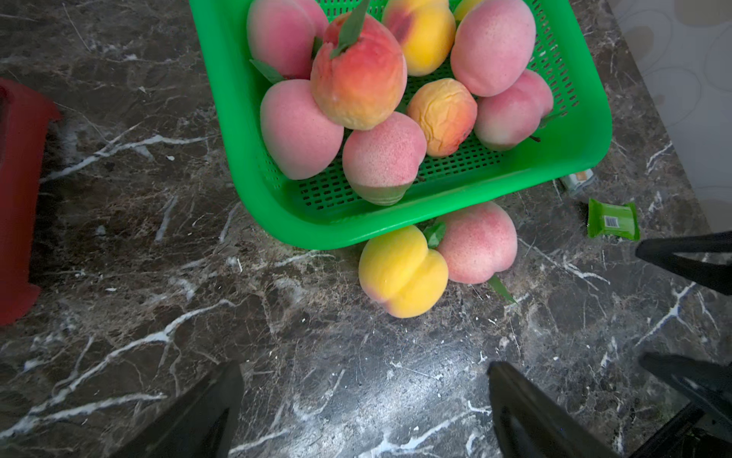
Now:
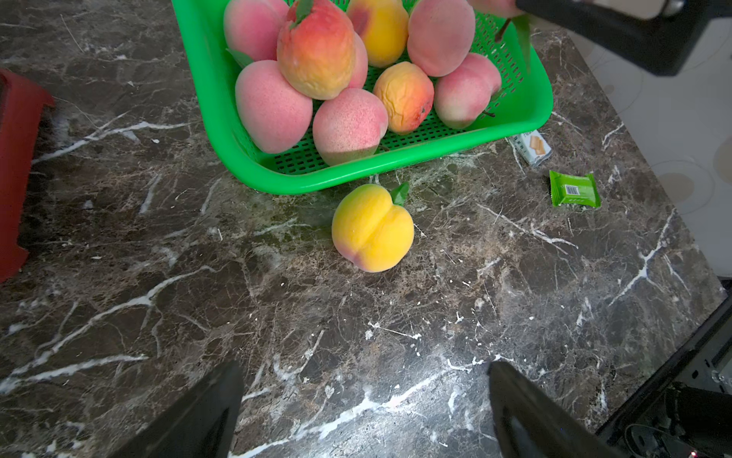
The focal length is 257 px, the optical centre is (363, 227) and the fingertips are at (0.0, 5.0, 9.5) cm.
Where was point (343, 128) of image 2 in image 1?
[379, 163]
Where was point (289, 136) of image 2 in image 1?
[317, 165]
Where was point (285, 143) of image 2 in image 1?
[312, 171]
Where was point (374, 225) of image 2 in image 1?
[408, 277]
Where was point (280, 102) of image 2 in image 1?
[311, 132]
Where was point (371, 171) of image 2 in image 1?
[409, 223]
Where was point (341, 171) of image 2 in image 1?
[374, 224]
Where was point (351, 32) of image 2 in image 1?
[400, 60]
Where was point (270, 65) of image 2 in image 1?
[301, 87]
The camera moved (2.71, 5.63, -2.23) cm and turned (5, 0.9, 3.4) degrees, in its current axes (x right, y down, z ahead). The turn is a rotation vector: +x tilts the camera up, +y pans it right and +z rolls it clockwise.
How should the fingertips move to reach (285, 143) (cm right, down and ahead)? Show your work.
Same point in image 1: (312, 171)
Lens distortion: small
With the camera's turn undone = (312, 171) rotated by (-5, -0.9, -3.4) degrees = (306, 197)
Shift in y = 197 − 143 = 54 px
Pixels from centre = 197 − 227 = -30 px
Depth = (focal length × move down − pixels from centre × move ahead) ÷ shift = (257 × 5.63 − (-30) × (-2.23)) ÷ 54 = (1446.91 − 66.9) ÷ 54 = 1380.01 ÷ 54 = 25.6 cm
Right of the camera ≈ -7.8 cm
Down from the camera ≈ -7.9 cm
Offset = (right, down, depth) − fingertips = (-7.8, -7.9, 25.6) − (0.0, 5.0, 9.5) = (-7.8, -12.9, 16.1) cm
Would the fingertips close on that exact spot? no
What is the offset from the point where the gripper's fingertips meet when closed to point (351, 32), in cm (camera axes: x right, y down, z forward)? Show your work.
Same point in image 1: (400, 60)
Lens distortion: small
With the camera's turn undone = (400, 60) rotated by (-5, -0.9, -3.4) degrees = (385, 89)
Shift in y = 89 − 32 = 57 px
Pixels from centre = 89 − 227 = -138 px
Depth = (focal length × move down − pixels from centre × move ahead) ÷ shift = (257 × 5.63 − (-138) × (-2.23)) ÷ 57 = (1446.91 − 307.74) ÷ 57 = 1139.17 ÷ 57 = 20.0 cm
Right of the camera ≈ -0.9 cm
Down from the camera ≈ -14.3 cm
Offset = (right, down, depth) − fingertips = (-0.9, -14.3, 20.0) − (0.0, 5.0, 9.5) = (-0.9, -19.3, 10.5) cm
Would the fingertips close on that exact spot? no
